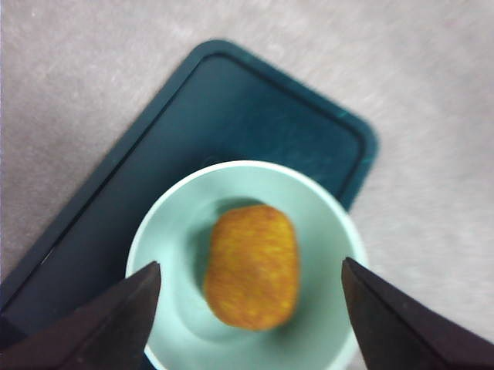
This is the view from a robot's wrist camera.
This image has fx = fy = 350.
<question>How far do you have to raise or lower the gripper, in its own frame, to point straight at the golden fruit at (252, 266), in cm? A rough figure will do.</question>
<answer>4 centimetres down.</answer>
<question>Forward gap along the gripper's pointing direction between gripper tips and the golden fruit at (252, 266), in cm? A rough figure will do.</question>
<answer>6 centimetres forward.</answer>
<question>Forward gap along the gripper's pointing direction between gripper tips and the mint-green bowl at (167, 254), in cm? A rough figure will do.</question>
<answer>8 centimetres forward.</answer>
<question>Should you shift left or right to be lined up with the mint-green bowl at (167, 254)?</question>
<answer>left</answer>
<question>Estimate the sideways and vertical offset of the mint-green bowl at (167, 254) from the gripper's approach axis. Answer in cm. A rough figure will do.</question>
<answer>5 centimetres left; 4 centimetres down.</answer>
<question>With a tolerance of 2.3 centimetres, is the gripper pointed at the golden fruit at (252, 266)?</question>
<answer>No.</answer>
